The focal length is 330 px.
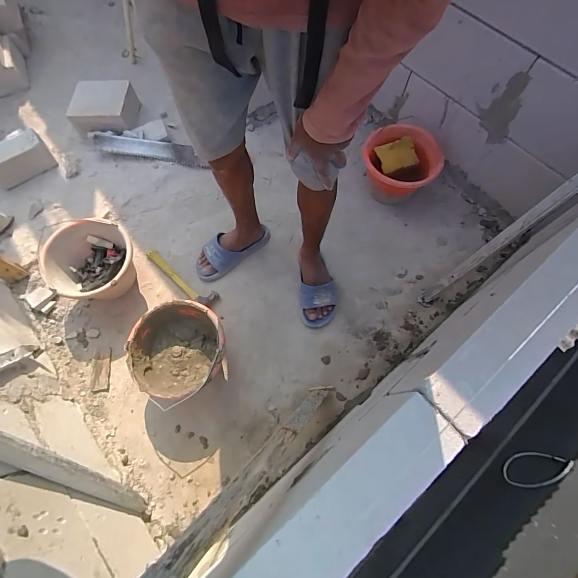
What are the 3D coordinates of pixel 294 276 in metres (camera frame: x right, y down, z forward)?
(0.018, -0.038, 1.020)

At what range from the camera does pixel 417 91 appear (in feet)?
3.320

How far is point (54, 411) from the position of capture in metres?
0.770

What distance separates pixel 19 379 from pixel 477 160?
1.384 meters

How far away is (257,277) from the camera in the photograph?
1.038m

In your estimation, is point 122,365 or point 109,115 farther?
point 109,115

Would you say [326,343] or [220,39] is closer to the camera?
[220,39]

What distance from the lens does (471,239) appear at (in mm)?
1090

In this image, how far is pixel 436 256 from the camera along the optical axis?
104.9cm

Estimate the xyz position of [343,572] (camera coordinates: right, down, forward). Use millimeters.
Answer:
(71, 365, 427)

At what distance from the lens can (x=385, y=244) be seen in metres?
1.057

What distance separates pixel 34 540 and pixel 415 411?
0.611m

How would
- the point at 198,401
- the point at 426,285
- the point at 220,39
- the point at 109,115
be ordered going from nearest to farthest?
the point at 220,39 < the point at 198,401 < the point at 426,285 < the point at 109,115

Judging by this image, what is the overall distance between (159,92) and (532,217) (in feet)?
4.371

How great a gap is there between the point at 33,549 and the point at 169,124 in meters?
1.250

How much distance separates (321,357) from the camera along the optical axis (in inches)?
37.39

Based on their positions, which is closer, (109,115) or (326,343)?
(326,343)

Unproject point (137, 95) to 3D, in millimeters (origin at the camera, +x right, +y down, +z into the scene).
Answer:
(-570, -729, 1226)

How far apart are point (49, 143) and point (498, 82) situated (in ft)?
4.746

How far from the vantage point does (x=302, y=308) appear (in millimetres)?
982

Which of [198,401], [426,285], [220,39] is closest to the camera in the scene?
[220,39]

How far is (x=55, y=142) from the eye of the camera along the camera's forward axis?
1.185m

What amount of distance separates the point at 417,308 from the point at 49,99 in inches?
61.80
